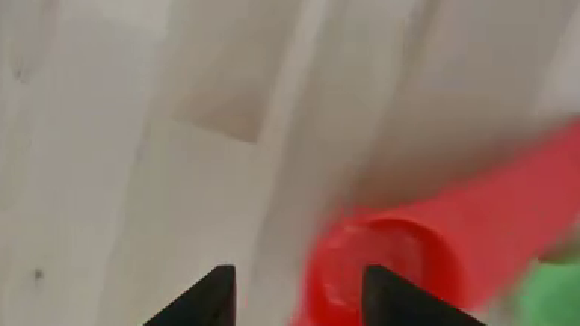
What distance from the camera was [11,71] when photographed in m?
0.20

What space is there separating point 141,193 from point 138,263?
32mm

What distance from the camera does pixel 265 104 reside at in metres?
0.20

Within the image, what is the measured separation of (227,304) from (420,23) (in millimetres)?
140

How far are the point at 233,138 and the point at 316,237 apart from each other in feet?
0.18

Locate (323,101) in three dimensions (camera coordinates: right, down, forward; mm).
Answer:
(12, -23, 193)

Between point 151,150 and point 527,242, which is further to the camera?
point 151,150

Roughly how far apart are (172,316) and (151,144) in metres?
0.14

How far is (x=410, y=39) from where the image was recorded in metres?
0.19

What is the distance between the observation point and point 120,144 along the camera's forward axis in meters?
0.20

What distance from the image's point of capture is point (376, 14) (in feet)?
0.61

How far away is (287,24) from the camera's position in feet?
0.62

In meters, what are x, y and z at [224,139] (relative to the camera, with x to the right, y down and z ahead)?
(-0.027, -0.009, 0.198)

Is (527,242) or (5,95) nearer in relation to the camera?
(527,242)

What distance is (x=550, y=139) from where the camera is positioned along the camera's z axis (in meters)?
0.19

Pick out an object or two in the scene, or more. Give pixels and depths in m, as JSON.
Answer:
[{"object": "red cup", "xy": [452, 248], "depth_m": 0.172}]

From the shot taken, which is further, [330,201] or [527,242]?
[330,201]

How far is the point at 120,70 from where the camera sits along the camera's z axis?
0.20 metres
